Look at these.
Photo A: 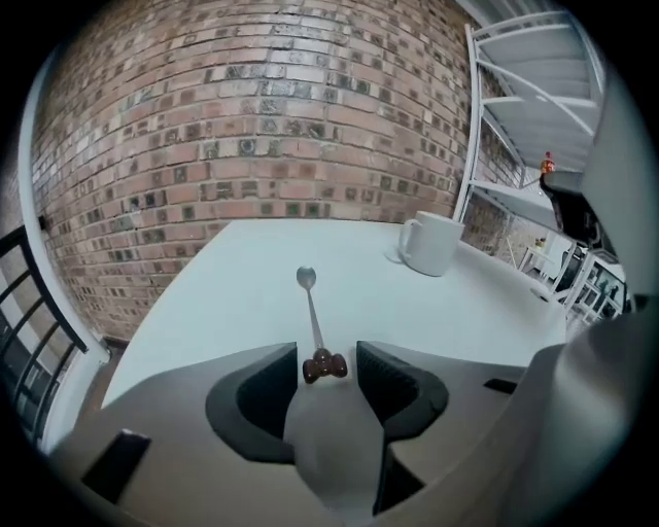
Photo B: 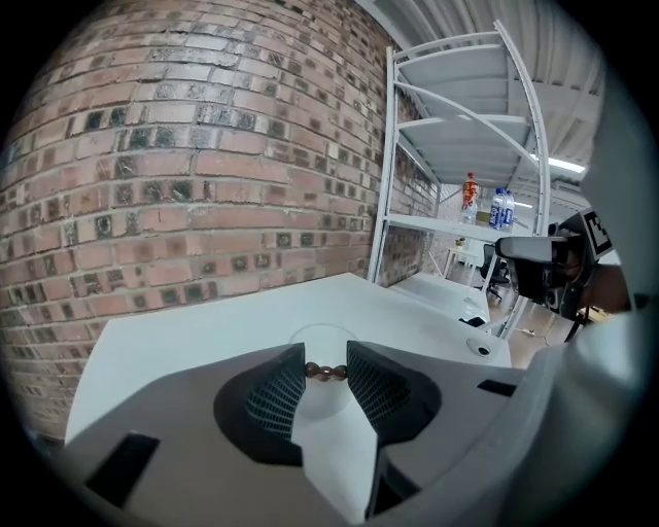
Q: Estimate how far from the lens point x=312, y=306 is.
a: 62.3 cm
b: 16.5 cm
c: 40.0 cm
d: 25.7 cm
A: c
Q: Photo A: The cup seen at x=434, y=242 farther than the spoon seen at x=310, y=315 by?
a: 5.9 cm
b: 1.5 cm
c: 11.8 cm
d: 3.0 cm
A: a
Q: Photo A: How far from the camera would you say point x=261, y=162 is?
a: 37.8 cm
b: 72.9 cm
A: a
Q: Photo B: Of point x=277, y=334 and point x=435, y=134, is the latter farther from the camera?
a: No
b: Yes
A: b
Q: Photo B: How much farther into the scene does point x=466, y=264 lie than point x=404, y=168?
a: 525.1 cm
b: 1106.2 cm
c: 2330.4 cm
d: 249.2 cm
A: d
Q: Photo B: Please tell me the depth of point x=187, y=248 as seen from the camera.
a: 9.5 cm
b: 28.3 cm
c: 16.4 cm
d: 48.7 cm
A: b
